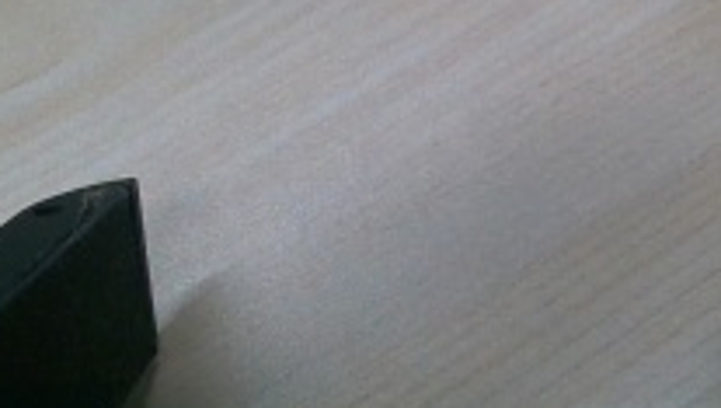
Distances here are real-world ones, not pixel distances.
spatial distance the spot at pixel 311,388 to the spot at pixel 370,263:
0.7 inches.
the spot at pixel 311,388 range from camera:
4.0 inches.
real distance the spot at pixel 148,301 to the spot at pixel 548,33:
2.9 inches.
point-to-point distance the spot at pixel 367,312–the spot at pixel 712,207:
2.1 inches.
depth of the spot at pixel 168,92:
4.9 inches.
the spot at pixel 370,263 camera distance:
4.3 inches.
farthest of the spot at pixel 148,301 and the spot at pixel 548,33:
The spot at pixel 548,33.
